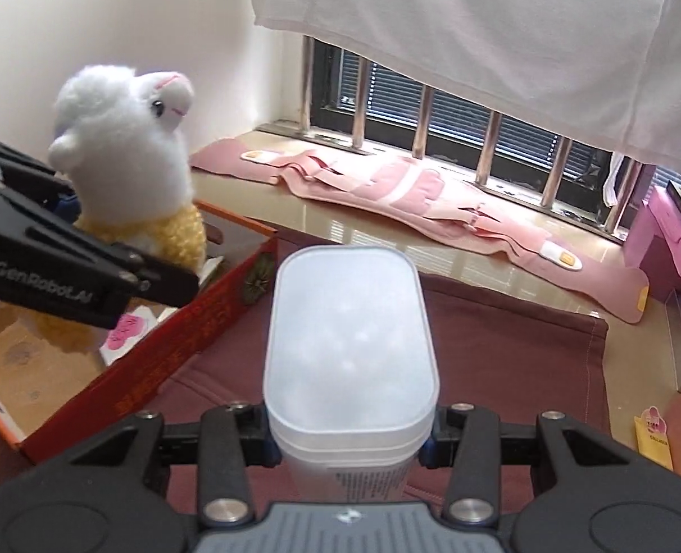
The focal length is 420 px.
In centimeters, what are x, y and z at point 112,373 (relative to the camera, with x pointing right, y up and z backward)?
(-17.3, -7.2, -27.7)

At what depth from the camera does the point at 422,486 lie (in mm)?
288

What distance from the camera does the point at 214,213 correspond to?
0.468 metres

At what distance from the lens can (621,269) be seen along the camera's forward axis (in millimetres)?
547

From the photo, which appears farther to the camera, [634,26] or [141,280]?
[634,26]

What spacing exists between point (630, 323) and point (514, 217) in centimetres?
27.0

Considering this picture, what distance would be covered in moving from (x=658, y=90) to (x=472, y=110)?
1.302 feet

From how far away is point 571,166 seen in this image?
730mm

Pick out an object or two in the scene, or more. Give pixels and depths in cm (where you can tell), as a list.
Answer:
- pink card (126,330)
- pink fabric strip (406,197): 67.3 cm
- translucent plastic container (347,332): 9.8 cm
- open cardboard box (170,337): 32.8 cm

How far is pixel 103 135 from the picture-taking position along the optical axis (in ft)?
0.423

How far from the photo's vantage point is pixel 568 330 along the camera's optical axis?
42.6 cm

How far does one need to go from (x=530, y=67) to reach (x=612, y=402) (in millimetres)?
491

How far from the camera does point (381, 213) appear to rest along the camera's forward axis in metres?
0.603

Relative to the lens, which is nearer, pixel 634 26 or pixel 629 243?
pixel 634 26

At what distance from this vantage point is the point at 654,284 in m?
0.508

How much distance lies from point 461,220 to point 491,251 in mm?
74

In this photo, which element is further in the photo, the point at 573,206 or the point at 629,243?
the point at 573,206

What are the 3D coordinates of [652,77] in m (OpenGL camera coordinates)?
(0.461, 0.303, -0.441)
